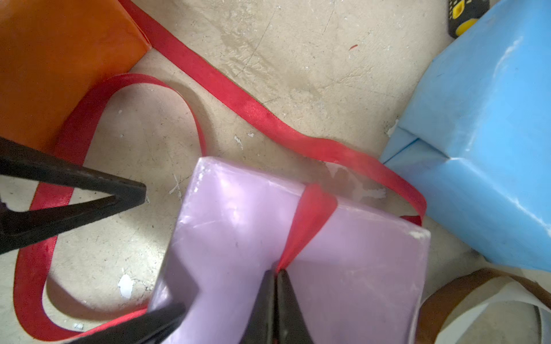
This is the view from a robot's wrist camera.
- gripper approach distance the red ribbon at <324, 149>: 11 cm.
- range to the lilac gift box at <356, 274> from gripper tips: 4 cm.
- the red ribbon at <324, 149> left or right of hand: Right.
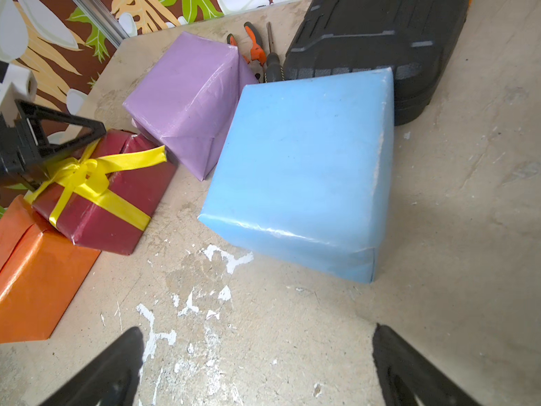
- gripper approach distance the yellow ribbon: 19 cm.
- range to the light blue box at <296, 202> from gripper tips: 9 cm.
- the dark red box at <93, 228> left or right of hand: Left.
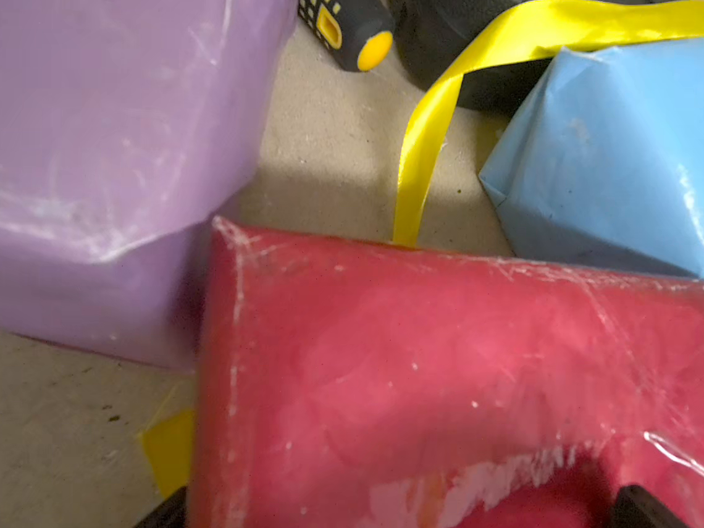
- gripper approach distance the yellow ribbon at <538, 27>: 10 cm.
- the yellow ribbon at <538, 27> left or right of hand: Right.
